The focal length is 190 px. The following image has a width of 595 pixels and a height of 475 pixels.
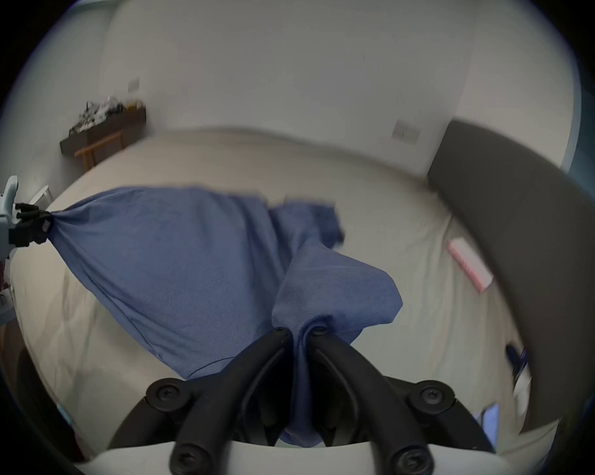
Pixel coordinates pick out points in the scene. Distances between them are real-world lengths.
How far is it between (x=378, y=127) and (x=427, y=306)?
3.433 feet

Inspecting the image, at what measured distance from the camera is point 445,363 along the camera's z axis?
22.0 centimetres

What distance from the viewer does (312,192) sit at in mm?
578

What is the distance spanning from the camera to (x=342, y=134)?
1.011m

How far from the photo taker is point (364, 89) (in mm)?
799

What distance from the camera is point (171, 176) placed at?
0.541 m

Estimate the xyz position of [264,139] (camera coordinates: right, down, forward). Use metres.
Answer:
(-0.192, -0.568, 0.974)

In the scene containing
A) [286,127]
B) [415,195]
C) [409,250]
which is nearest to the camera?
[409,250]

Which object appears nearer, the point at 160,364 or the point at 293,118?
the point at 160,364

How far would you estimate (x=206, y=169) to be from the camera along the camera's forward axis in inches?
23.79

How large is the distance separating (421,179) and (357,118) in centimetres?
58.1

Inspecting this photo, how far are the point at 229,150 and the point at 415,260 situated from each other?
0.865m

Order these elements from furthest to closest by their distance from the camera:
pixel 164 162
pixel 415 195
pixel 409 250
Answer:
pixel 415 195
pixel 164 162
pixel 409 250

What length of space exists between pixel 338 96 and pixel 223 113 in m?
0.753

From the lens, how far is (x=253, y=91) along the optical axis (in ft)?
2.960

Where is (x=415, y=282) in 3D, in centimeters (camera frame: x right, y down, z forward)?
(27.1, 10.3, 36.3)

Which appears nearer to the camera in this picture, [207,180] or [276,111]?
[207,180]

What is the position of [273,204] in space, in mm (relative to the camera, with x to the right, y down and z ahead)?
(-64, -90, 493)

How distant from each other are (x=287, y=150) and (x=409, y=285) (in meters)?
0.813

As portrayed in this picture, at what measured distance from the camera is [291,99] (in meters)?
0.913

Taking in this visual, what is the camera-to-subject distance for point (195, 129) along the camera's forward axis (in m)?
1.074

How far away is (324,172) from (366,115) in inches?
22.70

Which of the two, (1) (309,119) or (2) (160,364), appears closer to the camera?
(2) (160,364)
